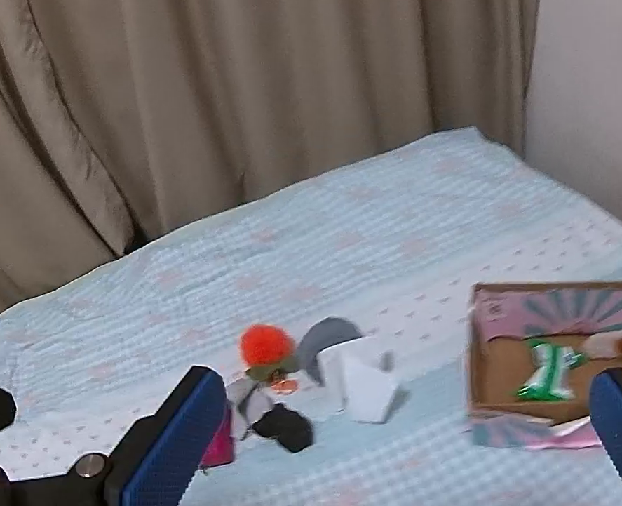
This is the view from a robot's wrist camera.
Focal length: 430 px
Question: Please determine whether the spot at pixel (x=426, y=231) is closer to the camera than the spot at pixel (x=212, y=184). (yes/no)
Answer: Yes.

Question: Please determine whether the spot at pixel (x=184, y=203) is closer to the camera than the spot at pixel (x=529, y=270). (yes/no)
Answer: No.

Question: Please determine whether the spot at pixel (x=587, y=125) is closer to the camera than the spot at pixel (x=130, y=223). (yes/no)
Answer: Yes.

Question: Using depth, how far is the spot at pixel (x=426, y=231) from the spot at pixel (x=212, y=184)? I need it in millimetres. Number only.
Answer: 500

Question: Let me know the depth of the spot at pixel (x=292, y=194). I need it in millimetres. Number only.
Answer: 859

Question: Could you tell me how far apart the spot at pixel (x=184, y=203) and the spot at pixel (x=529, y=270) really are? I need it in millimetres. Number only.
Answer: 728

